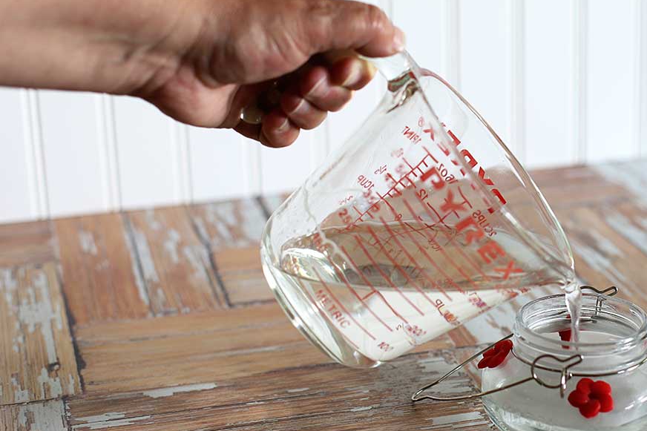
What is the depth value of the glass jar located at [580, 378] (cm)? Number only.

58.4

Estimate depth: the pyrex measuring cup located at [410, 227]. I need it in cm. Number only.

56.2

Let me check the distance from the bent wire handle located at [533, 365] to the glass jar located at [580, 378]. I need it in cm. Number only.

1.7

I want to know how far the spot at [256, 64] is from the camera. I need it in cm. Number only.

58.1

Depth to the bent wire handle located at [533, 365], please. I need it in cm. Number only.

58.6

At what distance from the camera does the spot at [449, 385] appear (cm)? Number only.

65.3

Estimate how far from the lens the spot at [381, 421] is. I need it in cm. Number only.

62.5

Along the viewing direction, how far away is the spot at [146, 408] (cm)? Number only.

63.6

